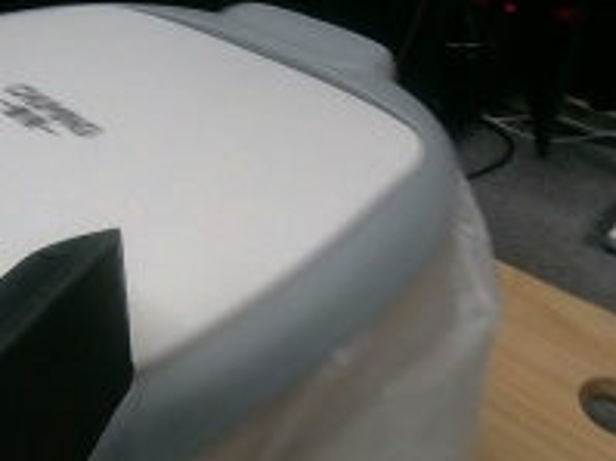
From the look of it, pixel <360, 153> is 0.167 m from the camera.
Given pixel <360, 20> and pixel <438, 153>, the farther one from the lens is pixel <360, 20>.
From the viewpoint of this photo, pixel <326, 242> is 0.138 m away.
Between pixel <388, 23> and pixel <537, 109>, the lens is nearest to pixel <388, 23>.
